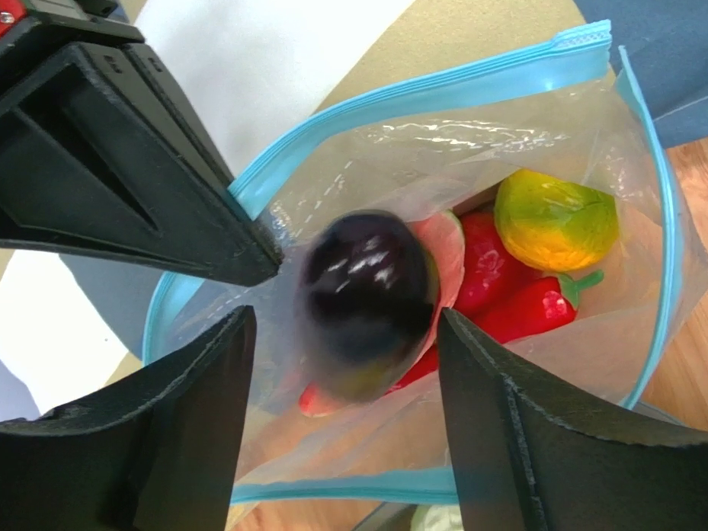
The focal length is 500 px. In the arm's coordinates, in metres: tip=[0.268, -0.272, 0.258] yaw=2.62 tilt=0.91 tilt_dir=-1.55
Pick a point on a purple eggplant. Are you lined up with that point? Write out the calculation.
Purple eggplant: at (365, 286)
Spot straight below the gripper: (376, 314)
Offset right in the image ≈ -0.004 m
Offset up in the image ≈ 0.009 m
Image right, in the arm's axes = (cos(yaw), sin(yaw)) = (cos(2.62), sin(2.62)) = (-0.867, 0.498)
Image up, in the arm's axes = (-sin(yaw), cos(yaw)) = (-0.498, -0.867)
Move = offset right · image right + offset up · image up = -0.004 · (-0.867, 0.498) + 0.009 · (-0.498, -0.867) = (-0.001, -0.010) m
New position = tip + move = (0.268, -0.272) + (-0.001, -0.010) = (0.267, -0.282) m
Distance to move = √((-0.001)² + (-0.010)²) = 0.010 m
Lined up (within 0.02 m)? 0.010 < 0.02, so yes
